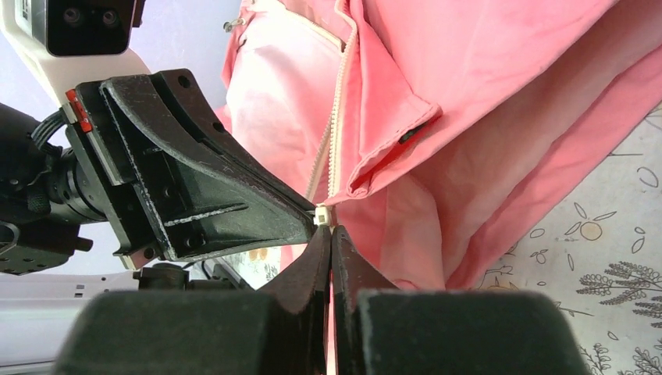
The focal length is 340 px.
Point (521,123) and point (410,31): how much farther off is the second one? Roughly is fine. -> The front-to-back separation from point (521,123) back to point (410,31) is 4 centimeters.
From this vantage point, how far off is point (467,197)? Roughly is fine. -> Point (467,197) has a depth from the camera of 21 centimeters.
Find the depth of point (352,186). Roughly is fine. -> The depth at point (352,186) is 16 centimeters.
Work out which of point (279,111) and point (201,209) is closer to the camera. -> Between point (201,209) and point (279,111), the nearer to the camera turns out to be point (201,209).
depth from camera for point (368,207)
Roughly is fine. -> The estimated depth of point (368,207) from the camera is 19 centimeters.
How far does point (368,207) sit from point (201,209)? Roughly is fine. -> The real-world distance between point (201,209) and point (368,207) is approximately 9 centimeters.
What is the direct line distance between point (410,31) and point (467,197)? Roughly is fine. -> A string stretched from point (410,31) to point (467,197) would measure 12 centimeters.
